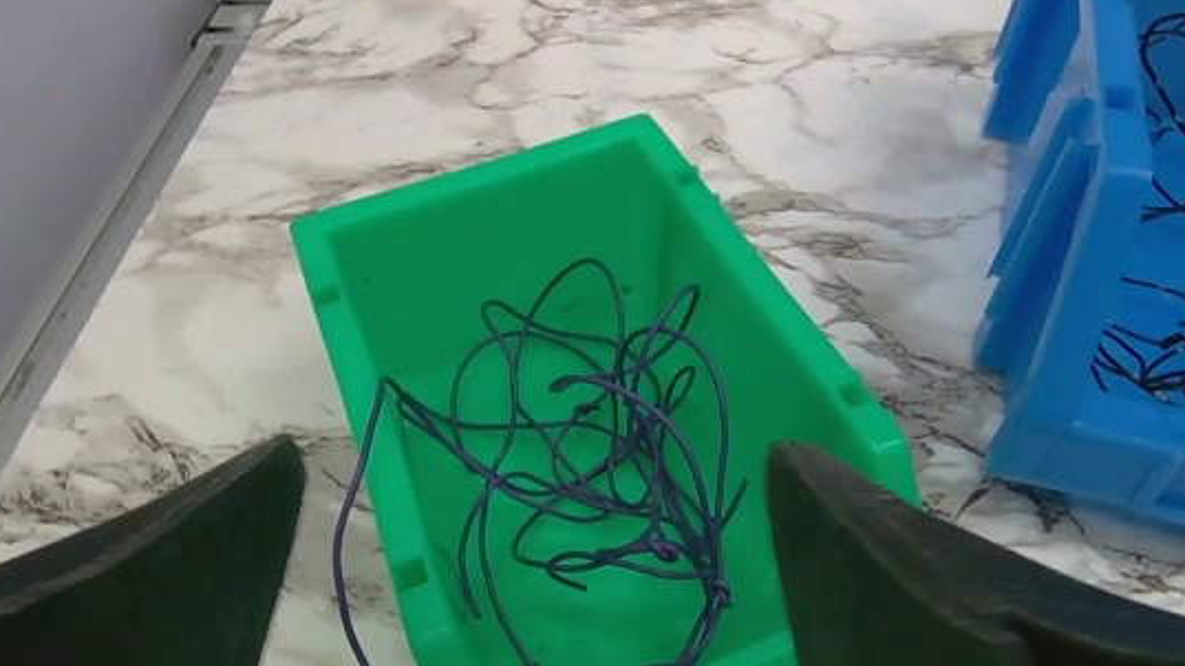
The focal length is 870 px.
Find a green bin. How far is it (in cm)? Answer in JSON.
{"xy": [506, 186], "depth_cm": 26.9}
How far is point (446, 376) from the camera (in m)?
0.31
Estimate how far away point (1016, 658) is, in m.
0.07
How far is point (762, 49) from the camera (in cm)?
43.8
